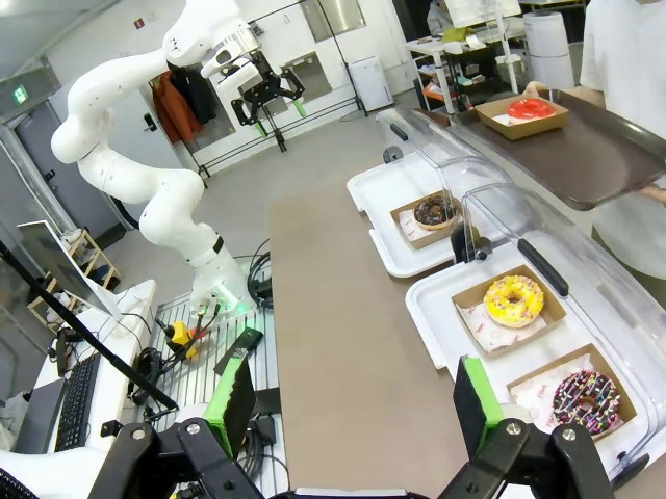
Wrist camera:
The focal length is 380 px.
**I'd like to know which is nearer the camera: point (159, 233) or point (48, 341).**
point (159, 233)

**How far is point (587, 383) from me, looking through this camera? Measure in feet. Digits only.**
1.3

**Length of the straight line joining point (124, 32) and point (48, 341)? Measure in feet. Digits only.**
10.7

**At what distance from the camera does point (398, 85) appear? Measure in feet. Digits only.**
13.9

